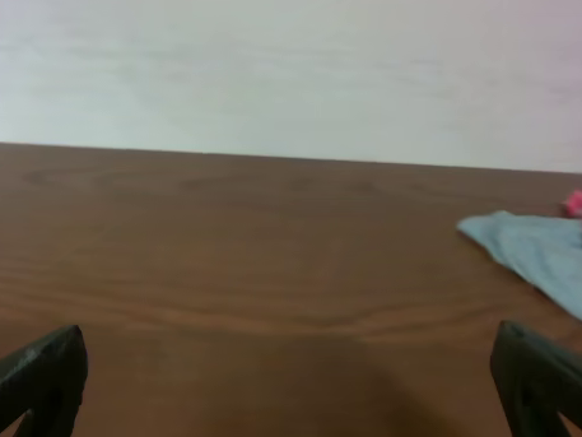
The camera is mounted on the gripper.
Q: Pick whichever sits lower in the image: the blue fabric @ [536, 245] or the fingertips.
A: the fingertips
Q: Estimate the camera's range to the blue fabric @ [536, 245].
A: roughly 43.5 centimetres
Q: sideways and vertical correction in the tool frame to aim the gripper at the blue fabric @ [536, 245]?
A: right by 26.4 centimetres, then down by 14.7 centimetres
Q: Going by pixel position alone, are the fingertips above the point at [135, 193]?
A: no
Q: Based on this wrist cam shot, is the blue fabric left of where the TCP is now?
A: no
